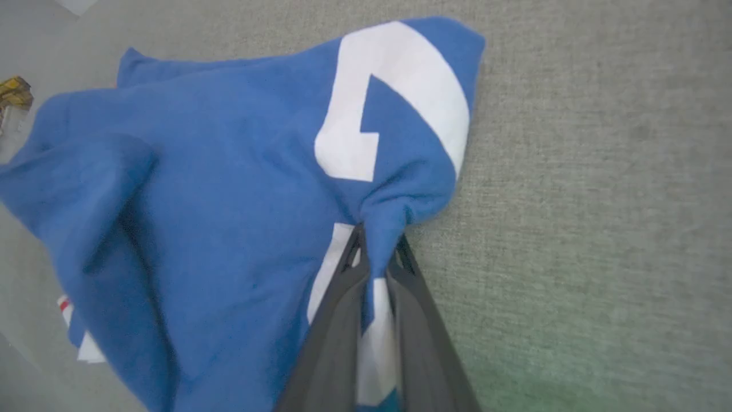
Is the white numeral near [418, 73] nearer to the point the photo was taken from than the point at [283, 100]?
A. Yes B. No
A
Is the point at [528, 274] nearer to the point the photo was taken from than the point at [64, 352]?
A. Yes B. No
A
Is the point at [217, 96] nearer to the point the photo was taken from than the point at [457, 256]?
A. No B. Yes
A
Is the point at [314, 78] nearer to the point the photo was taken from than the point at [648, 101]?
A. Yes B. No
B
